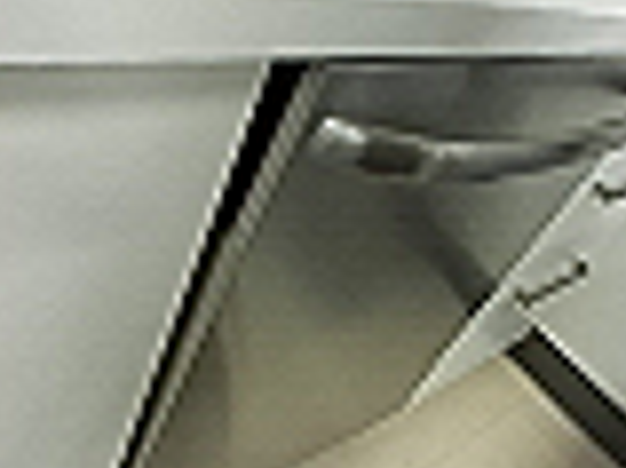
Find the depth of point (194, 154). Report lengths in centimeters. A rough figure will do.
42 cm
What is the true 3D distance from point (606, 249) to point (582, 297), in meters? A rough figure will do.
0.12 m
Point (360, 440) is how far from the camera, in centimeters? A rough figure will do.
130 cm
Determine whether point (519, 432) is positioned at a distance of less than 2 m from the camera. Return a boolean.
true
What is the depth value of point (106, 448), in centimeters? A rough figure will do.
64 cm
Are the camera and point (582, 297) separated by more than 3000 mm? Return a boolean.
false
